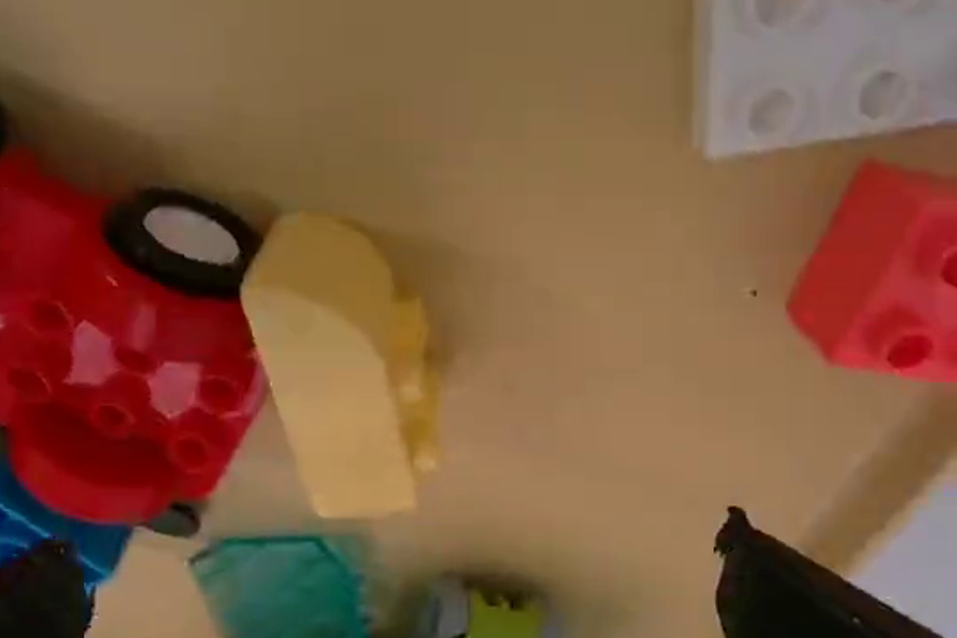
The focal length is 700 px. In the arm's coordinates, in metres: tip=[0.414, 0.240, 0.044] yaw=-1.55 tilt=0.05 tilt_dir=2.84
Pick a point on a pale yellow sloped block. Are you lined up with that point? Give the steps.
Pale yellow sloped block: pixel (331, 374)
Where the gripper would land: (405, 435)
Offset right in the image ≈ -0.013 m
Offset up in the image ≈ 0.012 m
Image right, in the arm's axes = (cos(yaw), sin(yaw)) = (cos(-1.55), sin(-1.55)) = (0.021, -1.000)
Image up, in the arm's axes = (-sin(yaw), cos(yaw)) = (1.000, 0.021)
Move = offset right × image right + offset up × image up = -0.013 × (0.021, -1.000) + 0.012 × (1.000, 0.021) = (0.012, 0.013) m
Target = tip + move = (0.414, 0.240) + (0.012, 0.013) = (0.426, 0.253) m
Length of the move = √(0.012² + 0.013²) = 0.018 m
Lined up (within 0.02 m)? 0.018 < 0.02, so yes
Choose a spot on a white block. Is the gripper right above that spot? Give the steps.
White block: pixel (830, 25)
Where the gripper would land: (405, 435)
Offset right in the image ≈ 0.066 m
Offset up in the image ≈ 0.063 m
Image right, in the arm's axes = (cos(yaw), sin(yaw)) = (cos(-1.55), sin(-1.55)) = (0.021, -1.000)
Image up, in the arm's axes = (-sin(yaw), cos(yaw)) = (1.000, 0.021)
Move = offset right × image right + offset up × image up = 0.066 × (0.021, -1.000) + 0.063 × (1.000, 0.021) = (0.064, -0.065) m
Target = tip + move = (0.414, 0.240) + (0.064, -0.065) = (0.478, 0.175) m
Length of the move = √(0.064² + (-0.065)²) = 0.091 m
Lined up (within 0.02 m)? 0.091 ≥ 0.02, so no
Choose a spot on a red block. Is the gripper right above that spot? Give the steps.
Red block: pixel (888, 274)
Where the gripper would land: (405, 435)
Offset right in the image ≈ 0.081 m
Offset up in the image ≈ 0.025 m
Image right, in the arm's axes = (cos(yaw), sin(yaw)) = (cos(-1.55), sin(-1.55)) = (0.021, -1.000)
Image up, in the arm's axes = (-sin(yaw), cos(yaw)) = (1.000, 0.021)
Move = offset right × image right + offset up × image up = 0.081 × (0.021, -1.000) + 0.025 × (1.000, 0.021) = (0.027, -0.080) m
Target = tip + move = (0.414, 0.240) + (0.027, -0.080) = (0.441, 0.160) m
Length of the move = √(0.027² + (-0.080)²) = 0.084 m
Lined up (within 0.02 m)? 0.084 ≥ 0.02, so no
